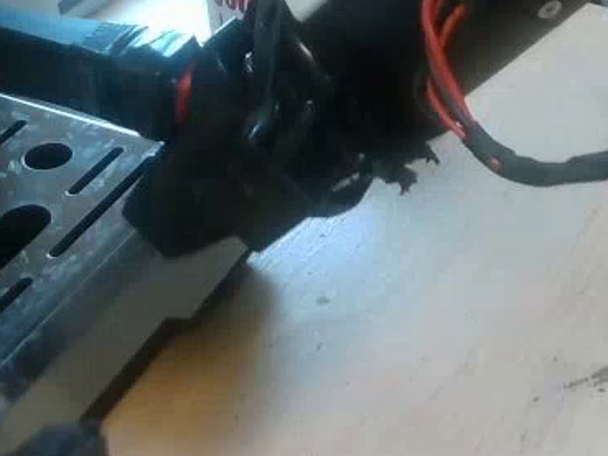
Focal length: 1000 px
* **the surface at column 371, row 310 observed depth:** 16.7 inches
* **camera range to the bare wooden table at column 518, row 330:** 16.2 inches
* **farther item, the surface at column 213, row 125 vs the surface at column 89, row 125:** the surface at column 89, row 125
